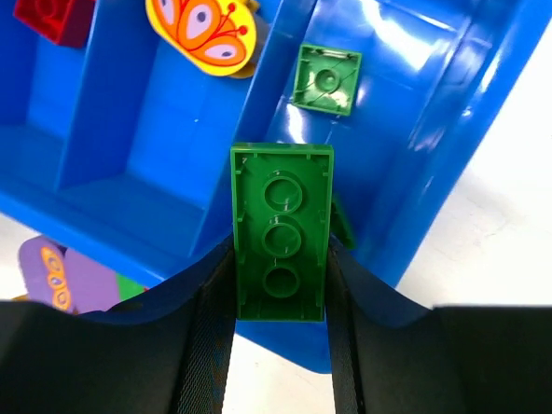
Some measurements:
How far is the long green plastic brick at column 281, row 180 from the end of the gripper fingers? A rough figure will do.
About 4 cm straight-line.
